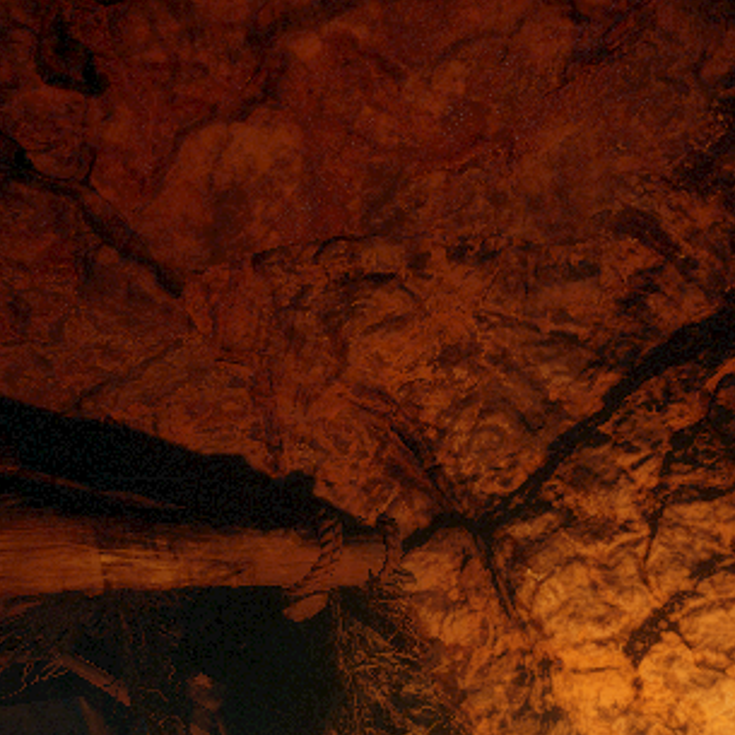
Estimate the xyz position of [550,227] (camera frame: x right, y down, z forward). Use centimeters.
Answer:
(87, -64, 364)

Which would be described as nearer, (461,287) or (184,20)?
(184,20)

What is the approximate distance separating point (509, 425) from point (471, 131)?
1451 millimetres

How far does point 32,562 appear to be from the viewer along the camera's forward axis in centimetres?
294

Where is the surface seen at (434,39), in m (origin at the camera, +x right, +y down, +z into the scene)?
(0.24, -1.01, 2.61)

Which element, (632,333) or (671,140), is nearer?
(671,140)

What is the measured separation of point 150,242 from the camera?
122 inches

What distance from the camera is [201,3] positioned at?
2368mm

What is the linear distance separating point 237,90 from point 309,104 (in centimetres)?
24

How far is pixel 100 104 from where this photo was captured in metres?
2.62

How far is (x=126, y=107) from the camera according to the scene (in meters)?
2.65

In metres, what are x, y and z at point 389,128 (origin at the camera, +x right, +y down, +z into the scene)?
(0.10, -0.83, 2.92)

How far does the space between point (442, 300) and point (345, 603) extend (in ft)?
5.62

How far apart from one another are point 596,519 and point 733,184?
1.68 m

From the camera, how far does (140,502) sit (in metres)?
4.26

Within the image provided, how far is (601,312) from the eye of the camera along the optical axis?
382 cm

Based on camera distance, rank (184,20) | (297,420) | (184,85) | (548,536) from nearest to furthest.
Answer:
1. (184,20)
2. (184,85)
3. (548,536)
4. (297,420)

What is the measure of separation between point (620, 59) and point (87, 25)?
5.92 ft

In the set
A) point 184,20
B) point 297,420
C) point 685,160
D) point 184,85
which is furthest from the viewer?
point 297,420

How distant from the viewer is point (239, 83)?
2651 mm

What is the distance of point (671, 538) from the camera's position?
352 cm

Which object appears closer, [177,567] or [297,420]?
[177,567]

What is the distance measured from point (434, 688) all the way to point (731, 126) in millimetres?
3173
